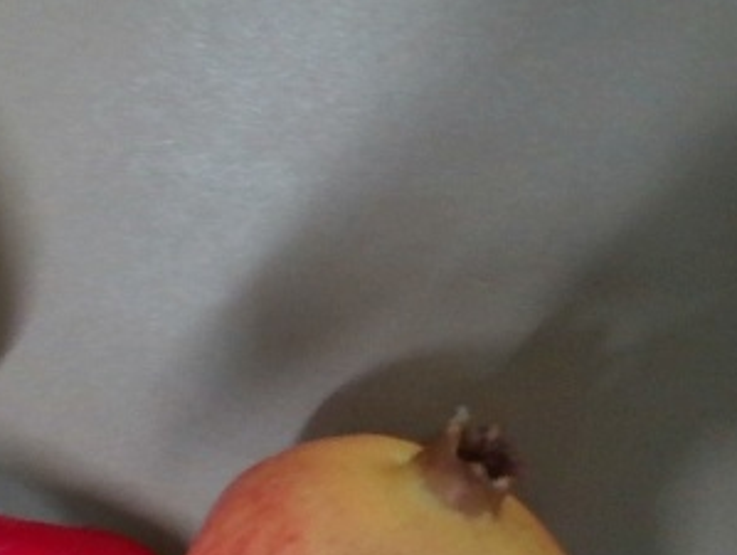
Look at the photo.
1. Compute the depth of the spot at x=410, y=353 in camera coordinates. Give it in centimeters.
20.5 cm.
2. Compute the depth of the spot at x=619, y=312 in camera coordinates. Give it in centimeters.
19.4 cm.
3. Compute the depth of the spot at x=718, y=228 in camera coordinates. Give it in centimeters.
18.6 cm.
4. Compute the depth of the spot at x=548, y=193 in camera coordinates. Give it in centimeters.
19.0 cm.
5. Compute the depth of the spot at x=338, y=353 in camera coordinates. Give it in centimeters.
20.8 cm.
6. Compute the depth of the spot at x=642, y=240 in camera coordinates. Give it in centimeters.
18.9 cm.
